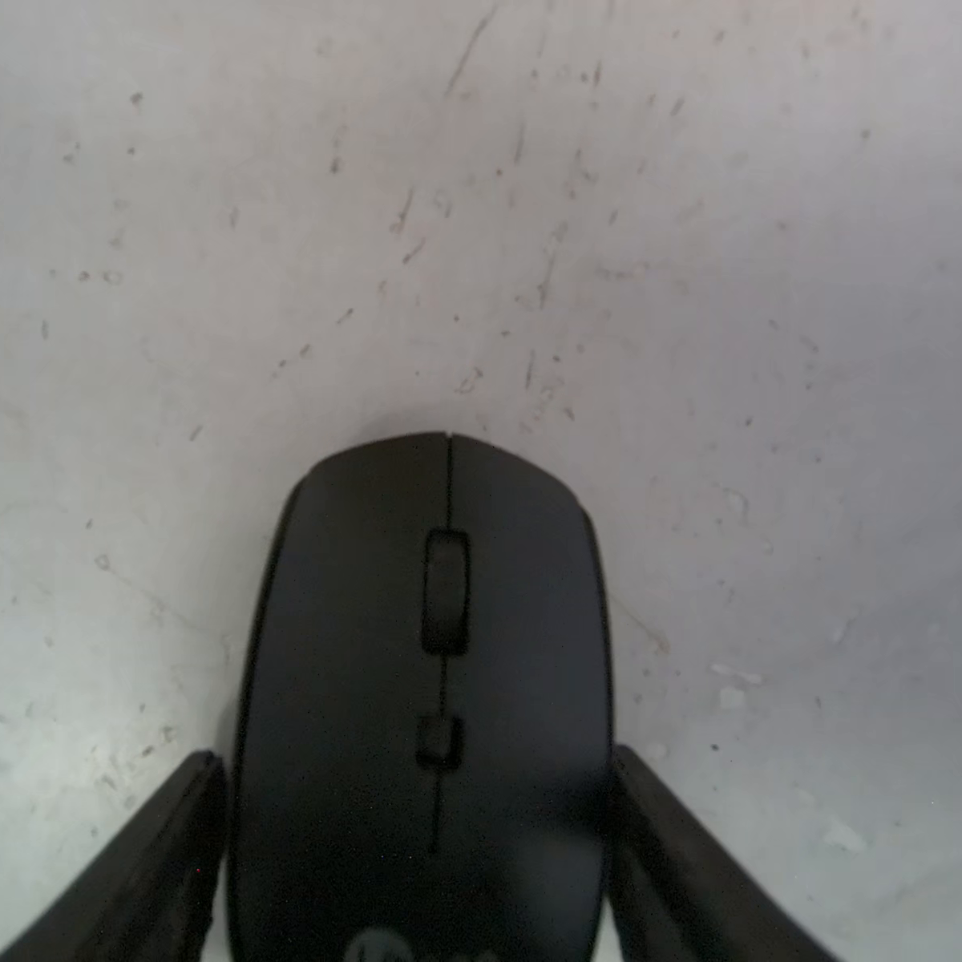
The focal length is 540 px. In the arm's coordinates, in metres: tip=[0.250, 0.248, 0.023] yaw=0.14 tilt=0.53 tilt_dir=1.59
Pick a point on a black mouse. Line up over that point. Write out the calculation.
Black mouse: pixel (436, 625)
Going straight down, the gripper lands at: (408, 777)
Offset right in the picture ≈ 0.003 m
Offset up in the picture ≈ 0.028 m
Picture right, in the arm's axes = (cos(yaw), sin(yaw)) = (cos(0.14), sin(0.14)) = (0.990, 0.140)
Picture up, in the arm's axes = (-sin(yaw), cos(yaw)) = (-0.140, 0.990)
Move = offset right × picture right + offset up × picture up = 0.003 × (0.990, 0.140) + 0.028 × (-0.140, 0.990) = (-0.001, 0.028) m
New position = tip + move = (0.250, 0.248) + (-0.001, 0.028) = (0.249, 0.276) m
Length of the move = √((-0.001)² + 0.028²) = 0.028 m
Lined up before the move (within 0.02 m)? 0.028 ≥ 0.02, so no
